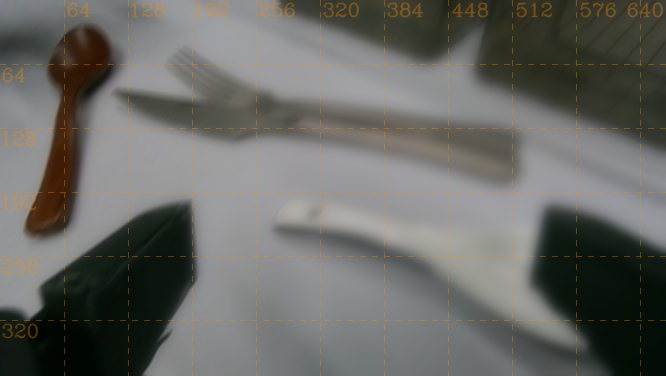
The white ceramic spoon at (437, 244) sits 0.133 m from the camera.
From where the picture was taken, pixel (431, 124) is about 0.179 m away.
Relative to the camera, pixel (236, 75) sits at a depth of 0.231 m.
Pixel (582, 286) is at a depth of 0.072 m.
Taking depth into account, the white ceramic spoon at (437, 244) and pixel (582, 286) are 0.062 m apart.
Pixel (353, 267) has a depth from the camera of 0.137 m.
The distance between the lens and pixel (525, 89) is 0.186 m.
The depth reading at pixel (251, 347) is 0.121 m.
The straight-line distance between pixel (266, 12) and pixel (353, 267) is 0.234 m.
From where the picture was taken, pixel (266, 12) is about 0.285 m away.
